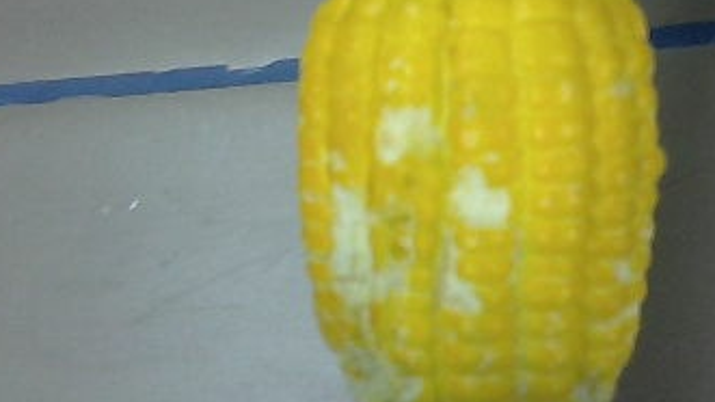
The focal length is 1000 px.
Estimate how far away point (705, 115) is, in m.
0.412
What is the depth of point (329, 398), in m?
0.440
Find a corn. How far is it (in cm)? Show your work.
Location: (482, 156)
Edge pixels: (309, 269), (643, 282)
Span in pixels = √((643 − 309)² + (282 − 269)²) = 334 px
Actual span ≈ 4.1 cm
Depth = focal length × actual span ÷ span in pixels = 1000 × 4.1 ÷ 334 = 12.3 cm
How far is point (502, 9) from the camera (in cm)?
12.1
